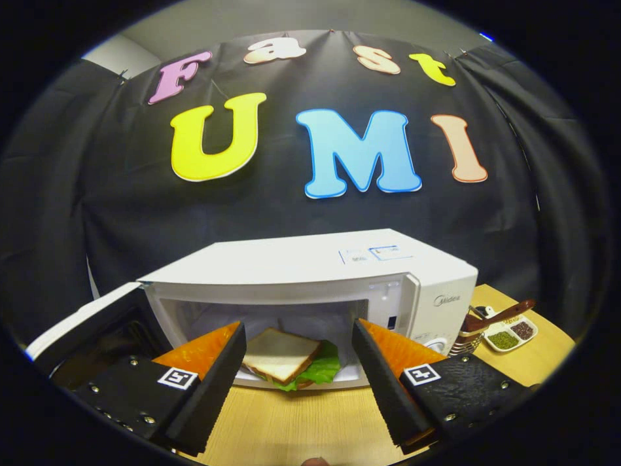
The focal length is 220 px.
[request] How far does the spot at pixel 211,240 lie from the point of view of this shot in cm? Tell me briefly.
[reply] Close to 53.2 cm.
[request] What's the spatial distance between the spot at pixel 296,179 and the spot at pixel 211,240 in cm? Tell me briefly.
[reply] Roughly 30.0 cm.
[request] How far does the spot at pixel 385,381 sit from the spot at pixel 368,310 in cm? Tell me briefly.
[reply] About 12.7 cm, straight-line.
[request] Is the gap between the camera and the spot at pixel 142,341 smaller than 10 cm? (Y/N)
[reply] N
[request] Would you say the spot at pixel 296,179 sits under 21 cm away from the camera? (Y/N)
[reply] N
